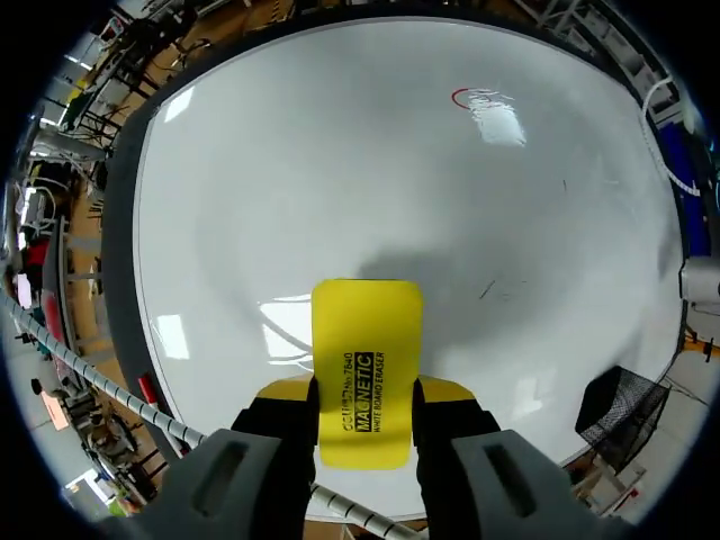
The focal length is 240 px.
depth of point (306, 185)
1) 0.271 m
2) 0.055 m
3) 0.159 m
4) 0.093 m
3) 0.159 m
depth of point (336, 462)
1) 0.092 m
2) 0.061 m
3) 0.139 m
1) 0.092 m
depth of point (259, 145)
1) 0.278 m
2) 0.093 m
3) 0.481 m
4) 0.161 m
4) 0.161 m
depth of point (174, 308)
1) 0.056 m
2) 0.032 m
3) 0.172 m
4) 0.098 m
3) 0.172 m
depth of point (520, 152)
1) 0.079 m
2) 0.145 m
2) 0.145 m
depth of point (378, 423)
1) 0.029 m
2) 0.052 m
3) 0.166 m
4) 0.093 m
4) 0.093 m
